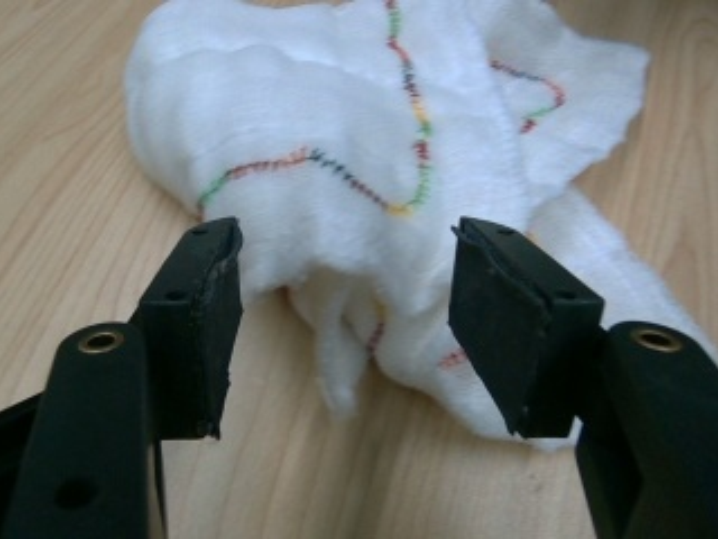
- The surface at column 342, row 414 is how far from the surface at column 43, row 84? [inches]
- 7.5 inches.
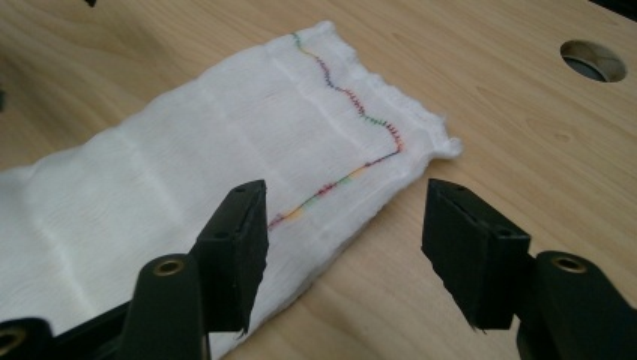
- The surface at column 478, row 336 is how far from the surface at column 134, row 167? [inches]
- 7.2 inches.
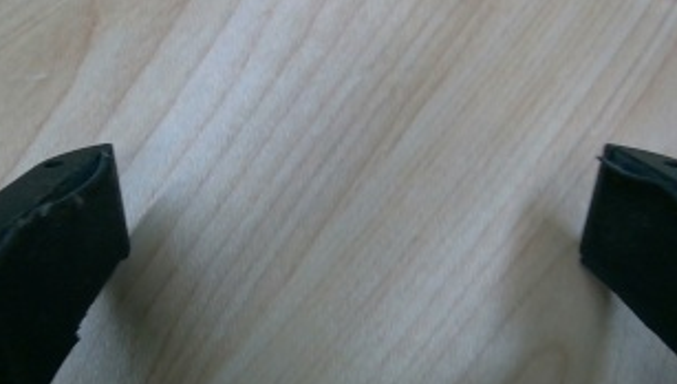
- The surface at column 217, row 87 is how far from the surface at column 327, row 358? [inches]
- 2.5 inches.
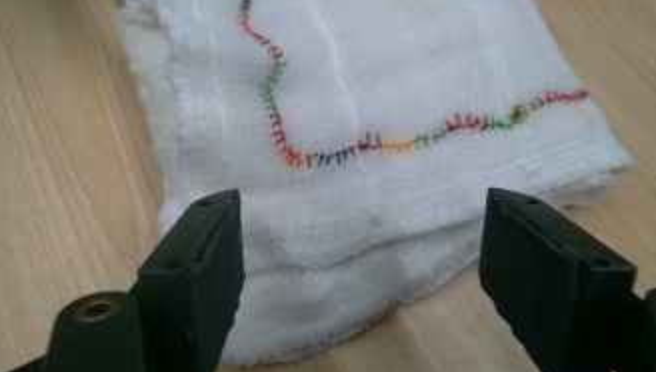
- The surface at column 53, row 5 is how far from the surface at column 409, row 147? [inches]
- 5.6 inches.
